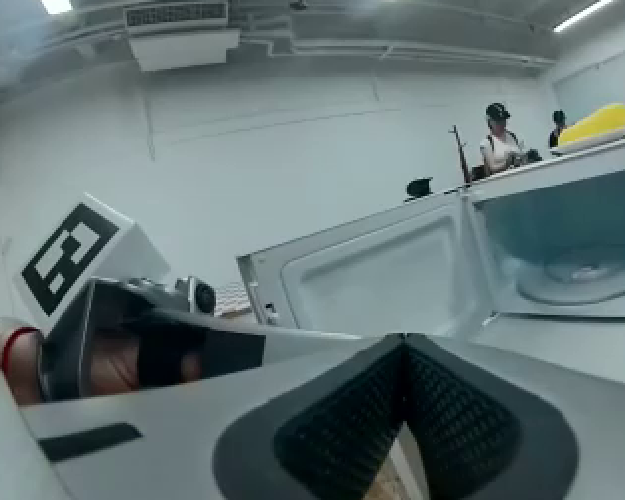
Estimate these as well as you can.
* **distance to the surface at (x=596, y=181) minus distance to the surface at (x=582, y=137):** 118 millimeters.
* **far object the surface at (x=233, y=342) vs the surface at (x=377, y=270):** The surface at (x=377, y=270).
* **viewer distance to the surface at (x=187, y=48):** 2570 millimeters.
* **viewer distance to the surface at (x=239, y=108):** 3092 millimeters.
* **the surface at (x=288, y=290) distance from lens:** 338 millimeters.
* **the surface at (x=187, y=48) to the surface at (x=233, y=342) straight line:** 3346 millimeters.
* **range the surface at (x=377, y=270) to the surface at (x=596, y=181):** 503 millimeters.
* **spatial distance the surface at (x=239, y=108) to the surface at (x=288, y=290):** 3254 millimeters.
